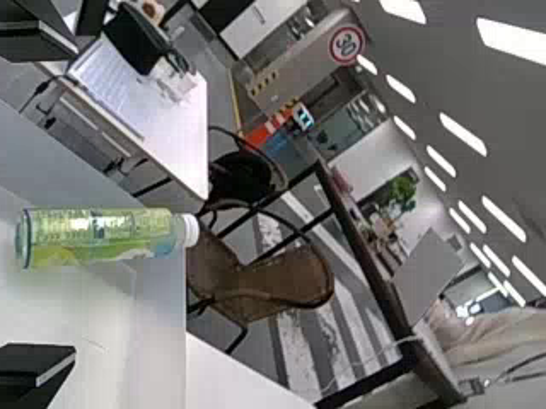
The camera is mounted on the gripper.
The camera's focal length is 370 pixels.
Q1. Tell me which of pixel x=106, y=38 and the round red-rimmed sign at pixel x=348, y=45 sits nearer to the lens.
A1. pixel x=106, y=38

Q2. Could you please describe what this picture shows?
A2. A tilted view of an indoor room shows a bottle lying on a white surface near dark gripper fingers, with chairs, tables, a round speed-limit-style sign and rows of ceiling lights beyond.

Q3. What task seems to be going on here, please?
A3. Possibly reaching to pick up a bottle

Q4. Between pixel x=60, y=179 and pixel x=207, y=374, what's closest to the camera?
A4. pixel x=60, y=179

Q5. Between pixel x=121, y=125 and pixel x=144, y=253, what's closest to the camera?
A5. pixel x=144, y=253

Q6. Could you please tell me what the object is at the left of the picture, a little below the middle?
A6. A green and yellow bottle with a white cap

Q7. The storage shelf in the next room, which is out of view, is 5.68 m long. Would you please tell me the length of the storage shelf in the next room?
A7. The storage shelf in the next room is 5.68 m long.

